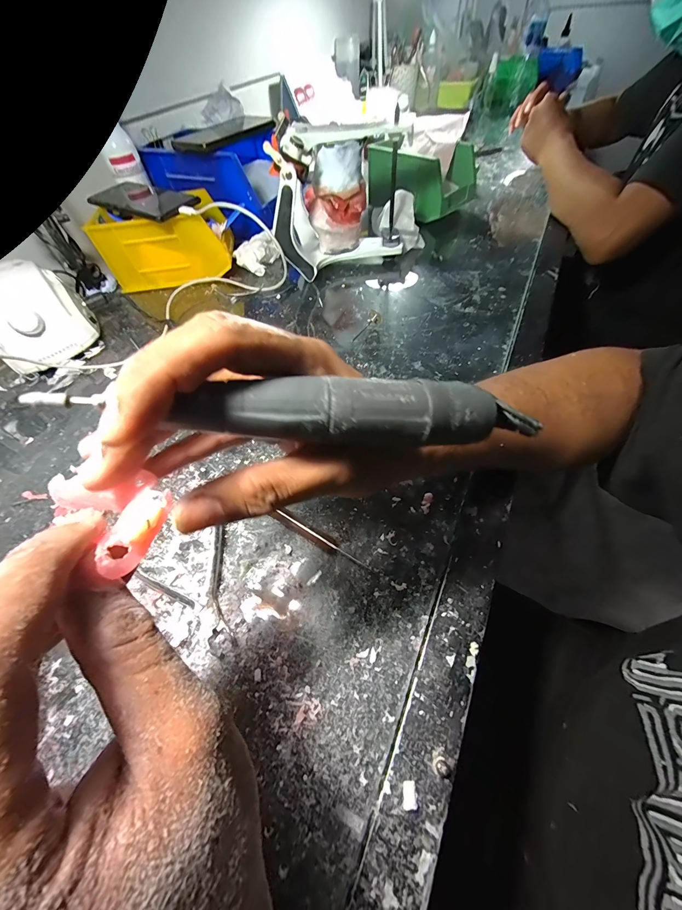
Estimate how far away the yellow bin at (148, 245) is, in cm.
46.4
